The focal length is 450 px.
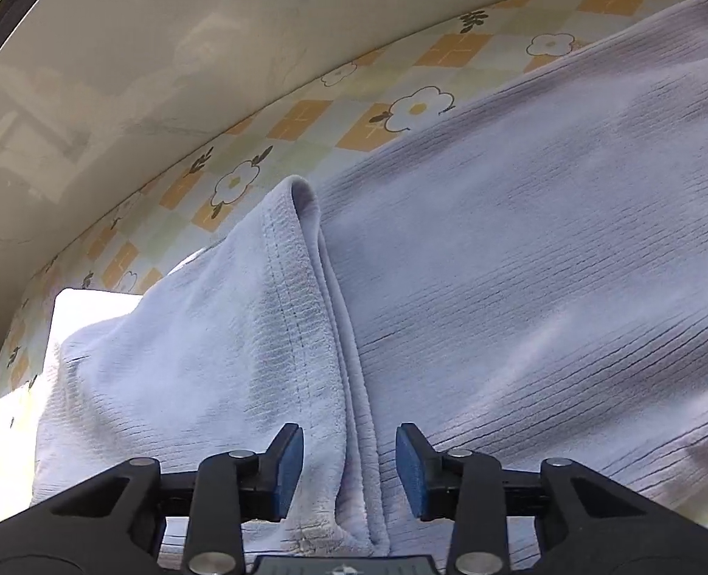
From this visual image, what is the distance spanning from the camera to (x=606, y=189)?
191mm

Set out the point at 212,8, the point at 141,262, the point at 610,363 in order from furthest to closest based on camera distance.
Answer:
the point at 141,262 > the point at 212,8 > the point at 610,363

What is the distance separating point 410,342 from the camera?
20.2 centimetres

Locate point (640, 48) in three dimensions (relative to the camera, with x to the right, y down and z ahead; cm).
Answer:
(18.5, -15.8, 22.2)

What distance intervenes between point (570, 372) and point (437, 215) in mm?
113

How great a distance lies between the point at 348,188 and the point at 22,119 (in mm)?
441

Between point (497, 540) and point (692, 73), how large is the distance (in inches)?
11.15

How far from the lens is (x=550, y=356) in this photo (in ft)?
0.53

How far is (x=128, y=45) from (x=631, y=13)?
473 millimetres

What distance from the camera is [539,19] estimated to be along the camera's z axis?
1.073 ft

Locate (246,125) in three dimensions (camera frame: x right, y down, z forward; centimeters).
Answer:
(-11.6, -17.8, 46.7)

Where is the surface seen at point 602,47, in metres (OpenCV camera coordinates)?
(0.160, -0.158, 0.232)

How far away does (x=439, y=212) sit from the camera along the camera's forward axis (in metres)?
0.24

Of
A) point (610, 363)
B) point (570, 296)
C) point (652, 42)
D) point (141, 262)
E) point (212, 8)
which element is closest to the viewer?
point (610, 363)

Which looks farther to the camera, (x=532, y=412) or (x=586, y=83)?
(x=586, y=83)

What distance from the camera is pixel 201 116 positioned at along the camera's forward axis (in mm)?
471

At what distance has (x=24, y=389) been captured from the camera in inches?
18.01

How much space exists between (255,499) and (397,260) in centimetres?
16.3

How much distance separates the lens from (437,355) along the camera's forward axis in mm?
192

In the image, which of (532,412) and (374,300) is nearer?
(532,412)

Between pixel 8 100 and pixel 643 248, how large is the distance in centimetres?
61.1

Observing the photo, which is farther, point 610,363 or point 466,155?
point 466,155

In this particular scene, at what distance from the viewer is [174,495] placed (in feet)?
0.27
